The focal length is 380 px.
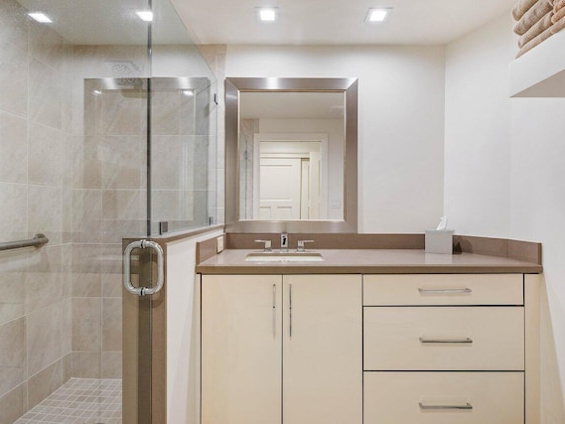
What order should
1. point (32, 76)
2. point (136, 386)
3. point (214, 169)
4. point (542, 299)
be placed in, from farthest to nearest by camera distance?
point (214, 169) > point (542, 299) > point (136, 386) > point (32, 76)

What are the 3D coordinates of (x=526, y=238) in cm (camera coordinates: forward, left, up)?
(181, -119, -13)

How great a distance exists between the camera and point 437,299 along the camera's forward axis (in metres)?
1.68

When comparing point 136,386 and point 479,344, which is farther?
point 479,344

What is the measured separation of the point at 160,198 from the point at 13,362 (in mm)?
712

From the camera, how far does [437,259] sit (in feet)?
6.22

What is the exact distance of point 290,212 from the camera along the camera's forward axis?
2392 millimetres

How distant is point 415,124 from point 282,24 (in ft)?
3.33

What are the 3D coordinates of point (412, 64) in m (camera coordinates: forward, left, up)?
(2.37, -0.83, 0.94)

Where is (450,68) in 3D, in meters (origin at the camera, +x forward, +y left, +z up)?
(2.33, -1.05, 0.90)

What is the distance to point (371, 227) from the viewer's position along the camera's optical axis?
2.39m

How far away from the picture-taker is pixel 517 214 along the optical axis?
6.14ft

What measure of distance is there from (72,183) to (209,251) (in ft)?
3.33

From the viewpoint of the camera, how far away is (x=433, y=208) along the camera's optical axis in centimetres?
238

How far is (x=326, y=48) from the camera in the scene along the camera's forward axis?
237 cm

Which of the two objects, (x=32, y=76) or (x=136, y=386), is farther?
(x=136, y=386)

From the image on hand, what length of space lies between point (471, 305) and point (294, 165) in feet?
4.18

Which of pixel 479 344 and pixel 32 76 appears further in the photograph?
pixel 479 344

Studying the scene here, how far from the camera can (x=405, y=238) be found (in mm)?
2369

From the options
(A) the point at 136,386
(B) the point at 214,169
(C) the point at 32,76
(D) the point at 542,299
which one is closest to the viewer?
(C) the point at 32,76

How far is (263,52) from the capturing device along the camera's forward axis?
2.38m

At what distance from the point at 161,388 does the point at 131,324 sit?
28 cm

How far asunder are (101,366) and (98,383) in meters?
0.04
